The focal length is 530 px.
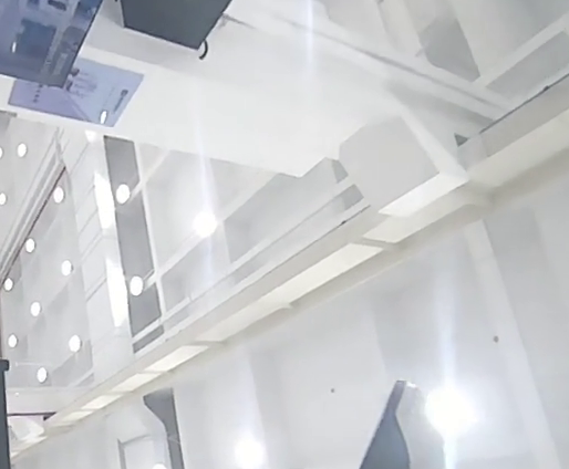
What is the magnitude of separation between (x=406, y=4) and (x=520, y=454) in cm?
387.1

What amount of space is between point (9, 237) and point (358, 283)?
12.781 feet

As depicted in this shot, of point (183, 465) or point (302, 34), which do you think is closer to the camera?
point (302, 34)

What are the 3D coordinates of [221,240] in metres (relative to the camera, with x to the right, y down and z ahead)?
(-0.630, 0.046, 5.688)

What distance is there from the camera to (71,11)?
273.5cm

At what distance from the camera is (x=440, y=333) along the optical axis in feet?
17.56

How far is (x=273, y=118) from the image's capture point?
478.2 cm

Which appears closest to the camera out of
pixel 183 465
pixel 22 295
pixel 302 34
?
pixel 302 34

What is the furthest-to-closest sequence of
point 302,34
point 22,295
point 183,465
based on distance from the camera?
point 22,295 > point 183,465 > point 302,34

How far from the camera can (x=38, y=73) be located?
3032 mm

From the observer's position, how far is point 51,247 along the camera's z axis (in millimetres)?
6058

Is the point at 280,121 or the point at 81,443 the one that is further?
the point at 81,443

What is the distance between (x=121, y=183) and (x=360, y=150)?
100.68 inches

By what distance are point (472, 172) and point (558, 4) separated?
1.28 metres

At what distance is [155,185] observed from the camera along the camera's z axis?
5913mm

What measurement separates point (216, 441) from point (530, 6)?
4.51 m

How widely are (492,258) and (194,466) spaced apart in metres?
3.42

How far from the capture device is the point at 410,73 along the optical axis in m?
4.97

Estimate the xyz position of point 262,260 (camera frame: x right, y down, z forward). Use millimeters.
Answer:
(-210, 256, 5663)

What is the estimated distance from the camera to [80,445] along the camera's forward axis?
5.77 meters

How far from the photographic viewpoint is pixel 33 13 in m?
2.67

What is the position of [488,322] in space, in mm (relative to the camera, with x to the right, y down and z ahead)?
(1807, 807, 5285)

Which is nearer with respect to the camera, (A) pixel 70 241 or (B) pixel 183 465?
(B) pixel 183 465
